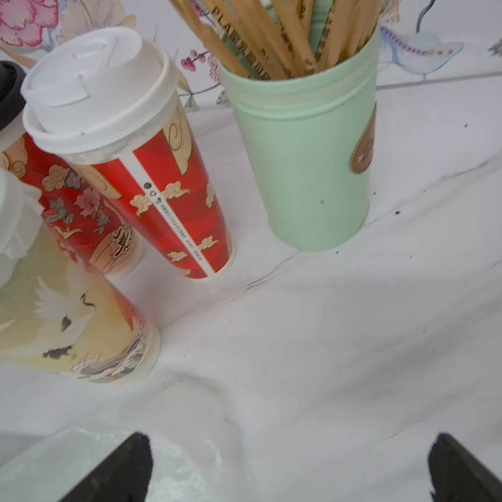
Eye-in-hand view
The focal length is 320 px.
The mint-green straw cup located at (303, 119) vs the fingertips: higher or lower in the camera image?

Higher.

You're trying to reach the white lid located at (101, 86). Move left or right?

Left.

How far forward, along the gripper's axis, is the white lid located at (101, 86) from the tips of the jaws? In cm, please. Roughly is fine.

11 cm.

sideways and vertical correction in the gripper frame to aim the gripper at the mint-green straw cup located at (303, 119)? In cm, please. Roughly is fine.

Right: 1 cm, up: 8 cm.

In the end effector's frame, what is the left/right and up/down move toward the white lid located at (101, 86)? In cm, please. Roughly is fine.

Left: 9 cm, up: 9 cm.

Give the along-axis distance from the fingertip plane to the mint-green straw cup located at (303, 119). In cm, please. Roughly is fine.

15 cm.

